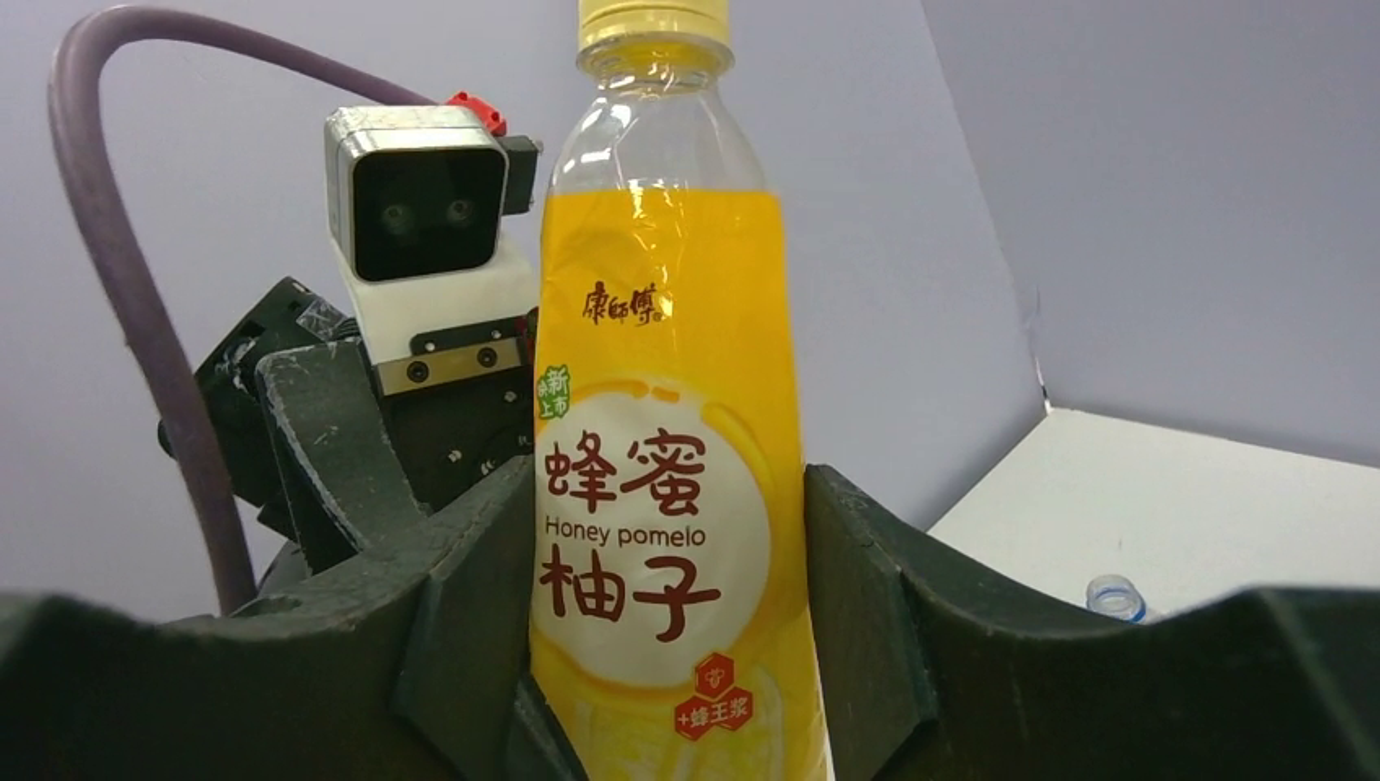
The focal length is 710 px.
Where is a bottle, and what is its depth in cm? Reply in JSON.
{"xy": [672, 638], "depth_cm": 12.3}
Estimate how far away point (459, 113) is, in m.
0.197
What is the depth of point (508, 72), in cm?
57.4
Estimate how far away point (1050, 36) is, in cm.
67.8
